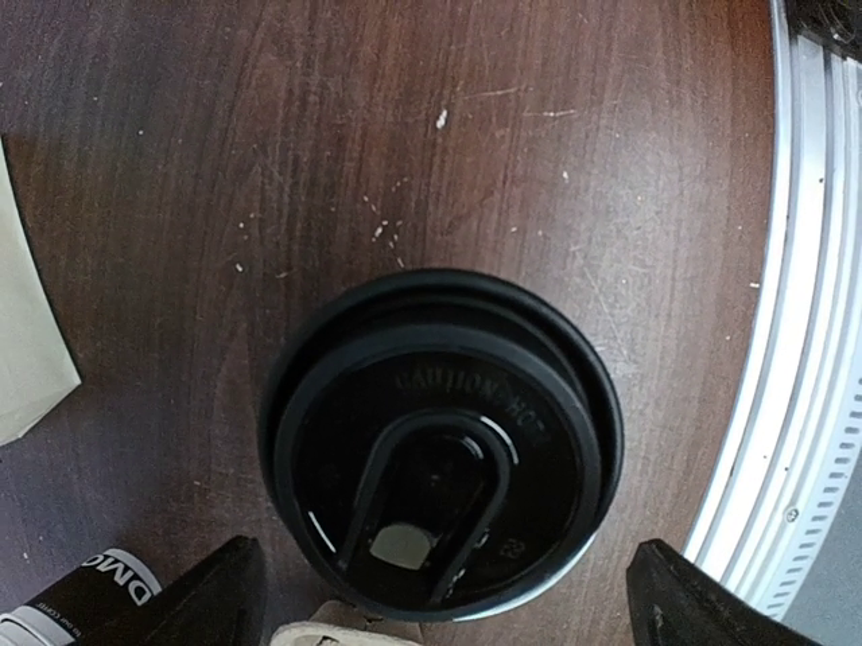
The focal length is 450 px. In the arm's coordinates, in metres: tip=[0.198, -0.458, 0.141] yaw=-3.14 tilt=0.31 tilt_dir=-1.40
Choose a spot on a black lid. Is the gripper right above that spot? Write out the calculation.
Black lid: at (441, 420)
Going straight down, the gripper lands at: (448, 564)
Error right in the image ≈ -0.002 m
Error up in the image ≈ 0.037 m
Image right, in the arm's axes = (cos(yaw), sin(yaw)) = (cos(-3.14), sin(-3.14)) = (-1.000, -0.002)
Image up, in the arm's axes = (-sin(yaw), cos(yaw)) = (0.002, -1.000)
Move = error right × image right + error up × image up = -0.002 × (-1.000, -0.002) + 0.037 × (0.002, -1.000) = (0.002, -0.037) m
Target = tip + move = (0.198, -0.458) + (0.002, -0.037) = (0.200, -0.495) m
Distance to move = √(0.002² + (-0.037)²) = 0.037 m
Lined up (within 0.02 m)? 0.037 ≥ 0.02, so no
